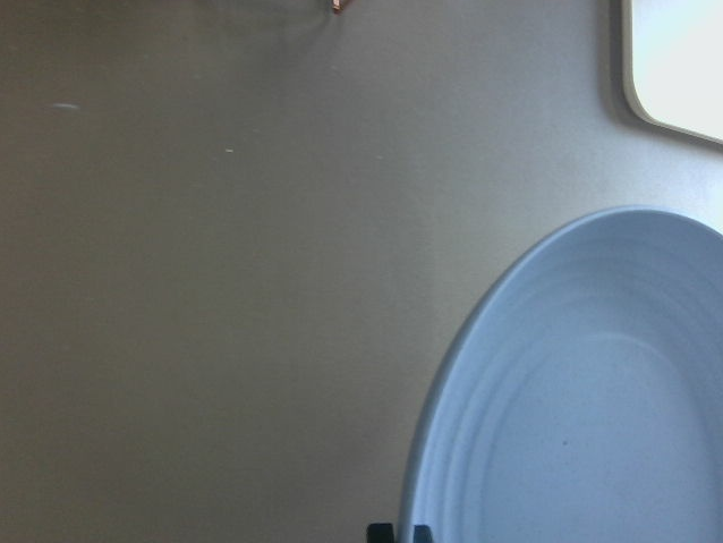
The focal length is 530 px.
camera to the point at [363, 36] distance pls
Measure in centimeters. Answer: 31.6
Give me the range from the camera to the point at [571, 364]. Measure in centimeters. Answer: 20.2
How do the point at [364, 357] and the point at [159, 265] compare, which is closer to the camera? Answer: point at [159, 265]
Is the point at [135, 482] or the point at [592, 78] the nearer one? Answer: point at [135, 482]
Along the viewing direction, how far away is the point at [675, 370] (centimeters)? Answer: 22.1
